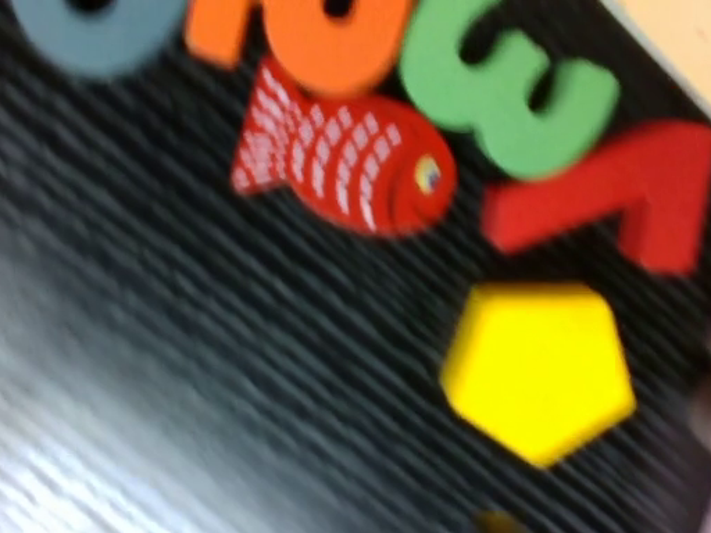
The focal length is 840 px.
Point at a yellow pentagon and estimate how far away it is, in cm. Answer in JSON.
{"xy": [536, 368], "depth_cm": 16.6}
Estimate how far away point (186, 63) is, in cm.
15.9
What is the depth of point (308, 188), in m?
0.156
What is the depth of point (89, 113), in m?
0.162
